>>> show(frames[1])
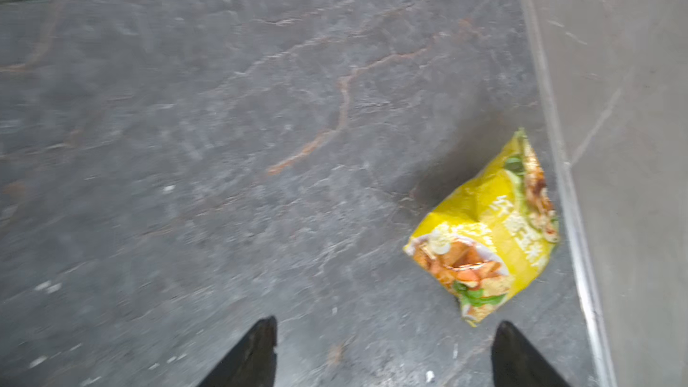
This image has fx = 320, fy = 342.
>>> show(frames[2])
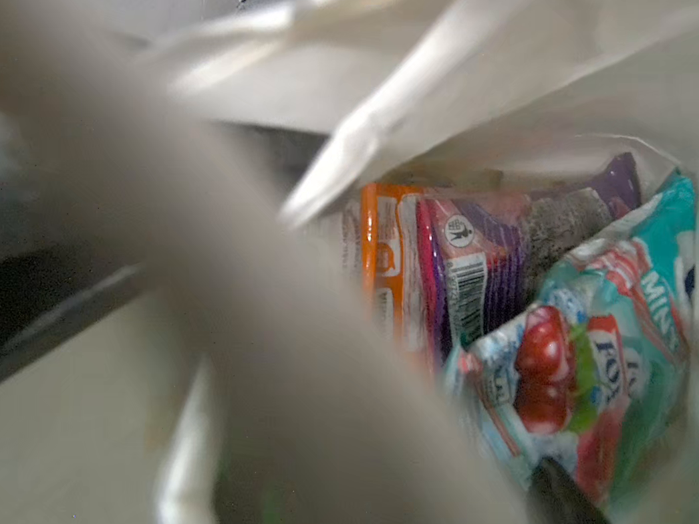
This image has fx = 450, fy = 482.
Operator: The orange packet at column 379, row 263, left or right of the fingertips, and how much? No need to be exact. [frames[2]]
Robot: 5 mm to the left to line up with the orange packet at column 379, row 263.
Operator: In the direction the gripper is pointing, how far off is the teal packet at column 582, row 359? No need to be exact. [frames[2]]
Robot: 52 mm along the approach axis.
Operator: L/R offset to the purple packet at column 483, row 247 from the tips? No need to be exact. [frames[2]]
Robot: About 34 mm to the right.
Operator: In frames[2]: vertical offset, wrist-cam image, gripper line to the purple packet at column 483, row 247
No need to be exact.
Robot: I'd say 2 mm up.
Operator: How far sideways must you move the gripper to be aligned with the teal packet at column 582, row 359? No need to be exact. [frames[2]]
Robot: 63 mm to the right to line up with the teal packet at column 582, row 359.
